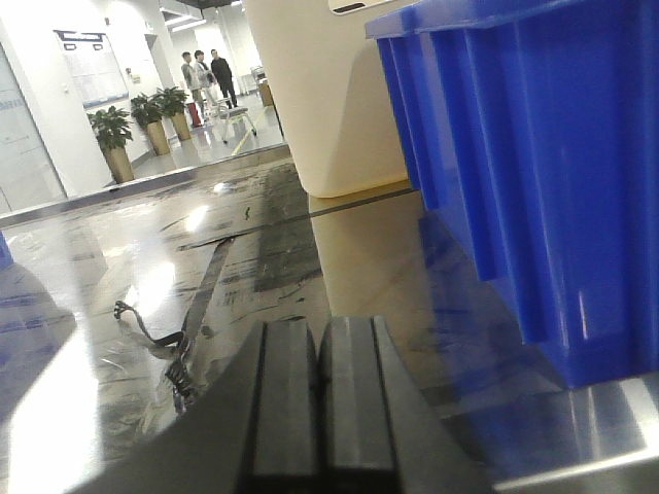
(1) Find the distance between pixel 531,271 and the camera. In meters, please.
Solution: 0.214m
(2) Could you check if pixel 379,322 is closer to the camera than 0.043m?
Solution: Nope
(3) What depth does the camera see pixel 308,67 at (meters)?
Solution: 0.513m
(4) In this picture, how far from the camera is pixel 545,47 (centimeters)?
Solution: 16.3cm
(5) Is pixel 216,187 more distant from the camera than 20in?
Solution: Yep
